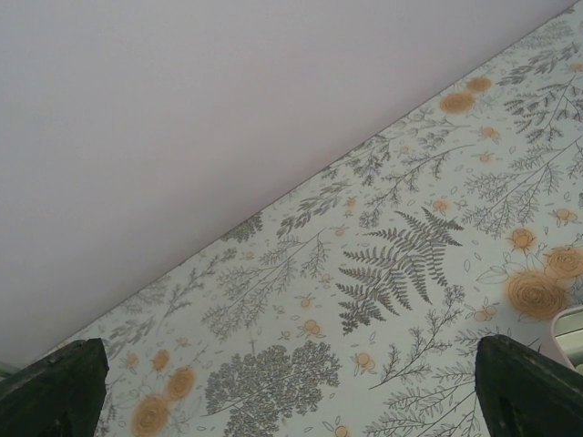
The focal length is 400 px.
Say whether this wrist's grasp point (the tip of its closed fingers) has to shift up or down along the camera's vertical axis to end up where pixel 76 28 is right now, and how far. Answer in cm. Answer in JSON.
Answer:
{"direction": "up", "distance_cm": 18.9}

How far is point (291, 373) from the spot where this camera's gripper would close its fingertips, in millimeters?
281

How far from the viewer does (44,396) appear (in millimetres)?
70

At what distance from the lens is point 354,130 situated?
1.670 feet

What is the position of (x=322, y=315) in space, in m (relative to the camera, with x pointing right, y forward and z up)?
(0.029, 0.381, -0.093)

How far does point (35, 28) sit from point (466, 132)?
1.439 ft

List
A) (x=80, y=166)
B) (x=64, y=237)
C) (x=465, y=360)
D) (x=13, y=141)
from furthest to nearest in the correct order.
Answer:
1. (x=64, y=237)
2. (x=80, y=166)
3. (x=13, y=141)
4. (x=465, y=360)

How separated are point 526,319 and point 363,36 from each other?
0.325 meters

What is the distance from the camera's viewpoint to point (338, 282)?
397 mm

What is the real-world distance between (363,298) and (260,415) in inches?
5.50

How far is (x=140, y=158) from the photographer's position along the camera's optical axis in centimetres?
40.1

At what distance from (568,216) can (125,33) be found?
426mm

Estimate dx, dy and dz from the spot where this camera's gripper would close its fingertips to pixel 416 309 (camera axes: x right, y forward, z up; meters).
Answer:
(0.112, 0.260, -0.048)

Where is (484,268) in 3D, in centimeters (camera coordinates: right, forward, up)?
(17.3, 35.8, -4.5)

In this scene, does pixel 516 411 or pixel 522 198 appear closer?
pixel 516 411

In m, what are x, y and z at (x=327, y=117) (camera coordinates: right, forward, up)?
(0.043, 0.479, 0.122)

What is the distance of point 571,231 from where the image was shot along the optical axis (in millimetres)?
353

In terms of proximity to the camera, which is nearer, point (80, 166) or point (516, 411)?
point (516, 411)

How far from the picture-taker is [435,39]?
485 mm

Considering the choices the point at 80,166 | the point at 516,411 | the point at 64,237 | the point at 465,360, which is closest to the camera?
the point at 516,411

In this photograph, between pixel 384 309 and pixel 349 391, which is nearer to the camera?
pixel 349 391

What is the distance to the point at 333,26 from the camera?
0.412 meters

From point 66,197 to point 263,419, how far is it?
0.285 metres

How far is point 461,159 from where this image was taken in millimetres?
441

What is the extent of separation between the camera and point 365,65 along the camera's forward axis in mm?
460

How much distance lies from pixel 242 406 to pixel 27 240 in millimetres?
272

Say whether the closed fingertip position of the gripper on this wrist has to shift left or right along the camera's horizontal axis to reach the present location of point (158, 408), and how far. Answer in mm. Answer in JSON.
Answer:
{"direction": "left", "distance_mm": 129}
